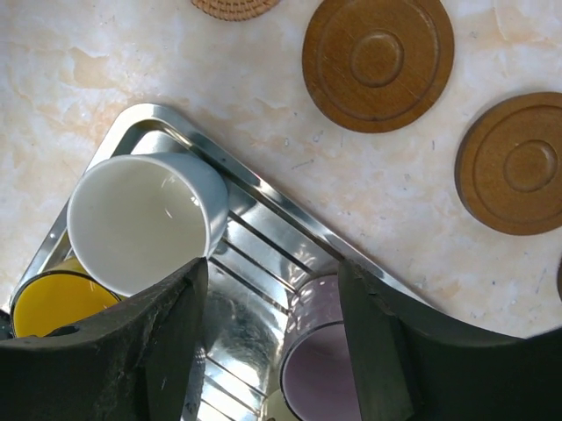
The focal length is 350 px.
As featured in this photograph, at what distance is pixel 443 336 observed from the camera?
0.207ft

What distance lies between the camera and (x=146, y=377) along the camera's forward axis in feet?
0.25

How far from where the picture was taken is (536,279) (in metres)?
0.29

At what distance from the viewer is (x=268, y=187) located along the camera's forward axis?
0.28 m

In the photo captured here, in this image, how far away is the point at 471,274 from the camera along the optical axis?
0.29m

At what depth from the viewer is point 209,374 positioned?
331 mm

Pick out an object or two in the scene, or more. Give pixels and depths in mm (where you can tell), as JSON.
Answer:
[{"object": "light-blue cup", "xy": [140, 218]}, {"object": "yellow cup", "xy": [53, 303], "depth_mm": 226}]

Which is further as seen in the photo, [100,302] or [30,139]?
[30,139]

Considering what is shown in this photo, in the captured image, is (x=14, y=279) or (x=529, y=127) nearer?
(x=529, y=127)

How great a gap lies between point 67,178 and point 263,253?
0.596ft

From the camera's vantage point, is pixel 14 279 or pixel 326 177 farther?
pixel 14 279

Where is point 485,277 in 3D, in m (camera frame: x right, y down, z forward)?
(0.176, 0.055, 0.293)

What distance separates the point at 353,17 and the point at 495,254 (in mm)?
222

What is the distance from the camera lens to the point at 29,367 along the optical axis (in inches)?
1.76

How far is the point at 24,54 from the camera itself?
0.892 ft

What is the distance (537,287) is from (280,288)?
222 mm

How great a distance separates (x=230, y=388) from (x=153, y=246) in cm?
18.0

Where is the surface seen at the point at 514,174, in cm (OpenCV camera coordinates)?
(18.2, -3.0, 26.5)
